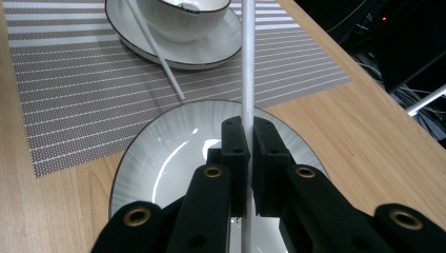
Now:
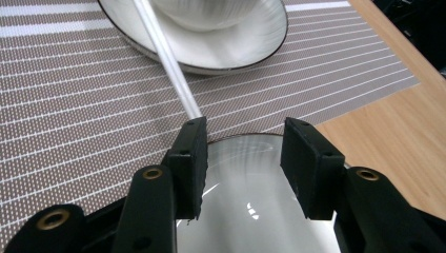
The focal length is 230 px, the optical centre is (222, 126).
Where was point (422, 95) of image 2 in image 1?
[354, 90]
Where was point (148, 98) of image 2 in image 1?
[146, 86]
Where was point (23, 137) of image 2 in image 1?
[58, 108]
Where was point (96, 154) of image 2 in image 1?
[108, 120]
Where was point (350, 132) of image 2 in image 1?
[295, 112]
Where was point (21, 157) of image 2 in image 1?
[58, 120]
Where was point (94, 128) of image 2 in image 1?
[106, 103]
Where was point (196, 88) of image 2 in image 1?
[180, 80]
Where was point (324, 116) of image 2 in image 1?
[276, 101]
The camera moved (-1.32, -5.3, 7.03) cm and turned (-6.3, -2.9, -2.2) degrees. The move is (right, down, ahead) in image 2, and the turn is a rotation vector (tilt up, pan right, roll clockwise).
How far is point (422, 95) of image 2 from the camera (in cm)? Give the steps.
In image 1: (354, 90)
Lens distortion: small
Without the rotation = (354, 90) rotated by (6.3, 2.9, 2.2) degrees = (375, 68)
Disparity in x = 375 - 422 = -47 px
Pixels from centre = 375 - 222 = 153 px
Depth = (focal length · move right - pixels from centre · move ahead) / disparity = (230 · (-1.32) - 153 · 7.03) / (-47) = (-303.6 - 1075.59) / (-47) = -1379.19 / (-47) = 29.3 cm
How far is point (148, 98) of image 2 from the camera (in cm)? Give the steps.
In image 1: (146, 86)
Lens distortion: small
Without the rotation = (146, 86) rotated by (6.3, 2.9, 2.2) degrees = (159, 57)
Disparity in y = 57 - 98 = -41 px
Pixels from centre = 57 - 126 = -69 px
Depth = (focal length · move down - pixels from centre · move ahead) / disparity = (230 · (-5.3) - (-69) · 7.03) / (-41) = (-1219 - (-485.07)) / (-41) = -733.93 / (-41) = 17.9 cm
